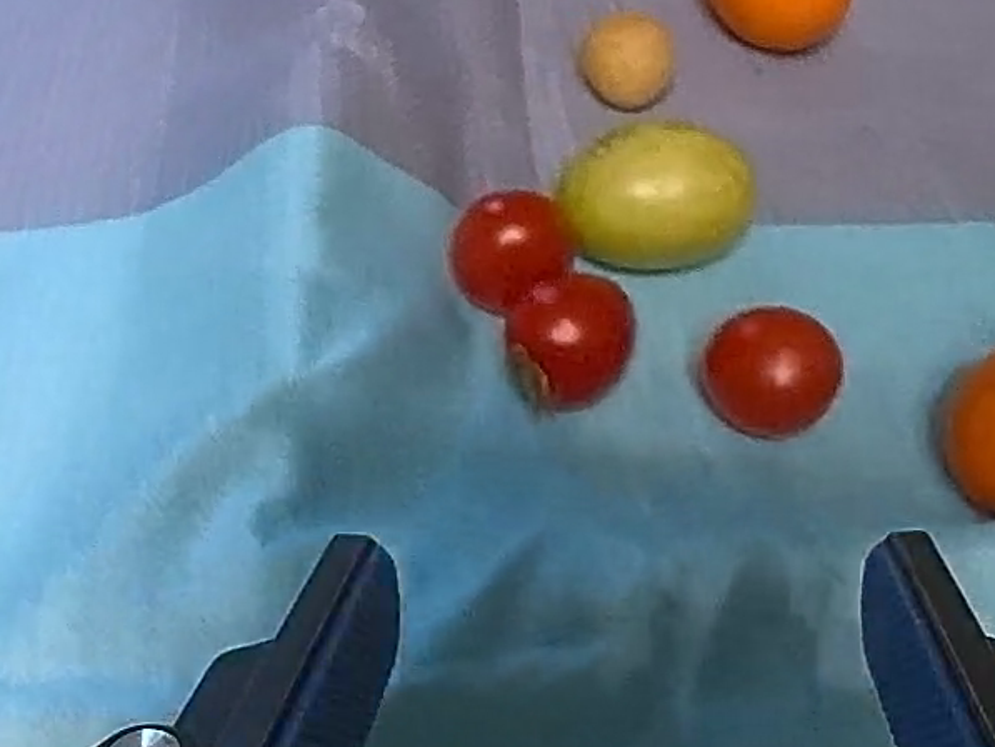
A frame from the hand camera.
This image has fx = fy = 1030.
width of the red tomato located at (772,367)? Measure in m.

0.030

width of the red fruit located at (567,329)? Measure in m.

0.026

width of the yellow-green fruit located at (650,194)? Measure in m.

0.046

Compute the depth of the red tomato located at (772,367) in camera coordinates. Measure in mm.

209

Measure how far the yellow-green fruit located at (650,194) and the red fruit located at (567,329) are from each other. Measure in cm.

4.1

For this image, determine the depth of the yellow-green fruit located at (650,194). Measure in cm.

22.7

